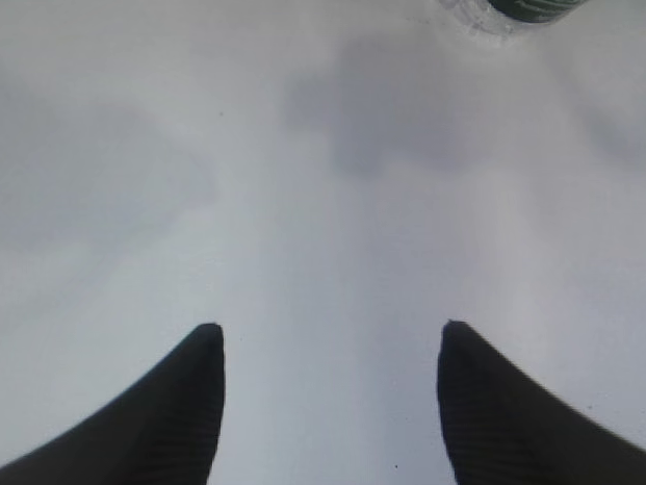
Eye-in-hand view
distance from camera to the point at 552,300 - 10 inches
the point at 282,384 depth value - 10 inches
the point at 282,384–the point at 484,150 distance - 6 inches
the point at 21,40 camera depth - 9 inches
